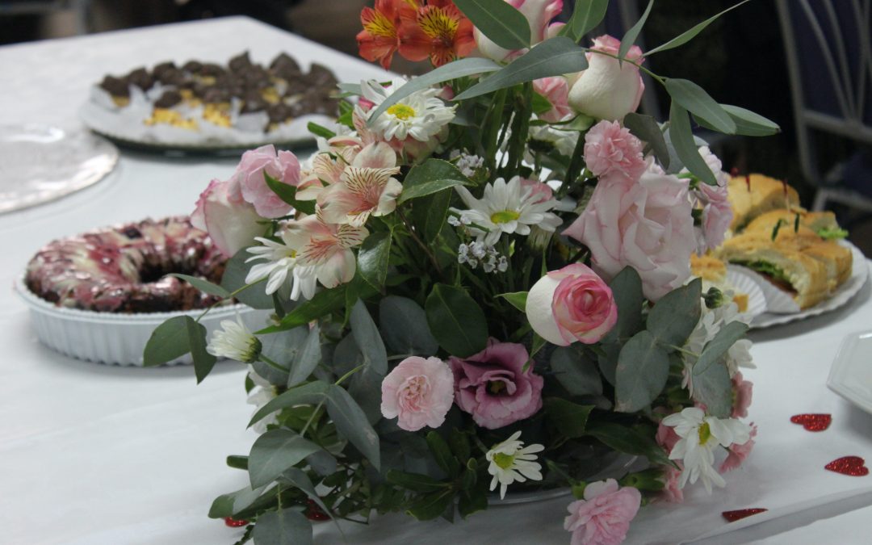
Prompt: How far back from the lens is the white daisy at (505,210)? Round it.
Response: approximately 44 inches

Prompt: I need to know: is the green leaf at (534,65) over 21 inches from the camera?
Response: yep

Prompt: How far back from the lens is the pink rose at (640,231)? Round it.
Response: approximately 44 inches

Prompt: How far apart are the green leaf at (534,65) and the pink rose bud at (571,306) in real space, point to point? Round it.
Response: approximately 7 inches

Prompt: How far from the pink rose at (640,231) is the white daisy at (505,210)? Round it.
Response: approximately 4 inches

Prompt: What distance is the pink rose bud at (571,306) from the camera at? Round it.
Response: approximately 41 inches

Prompt: From the camera, how far is pixel (304,340)? Round it.
Response: approximately 47 inches

Prompt: At what distance from the camera does pixel (597,69) appear? Round it.
Response: approximately 45 inches

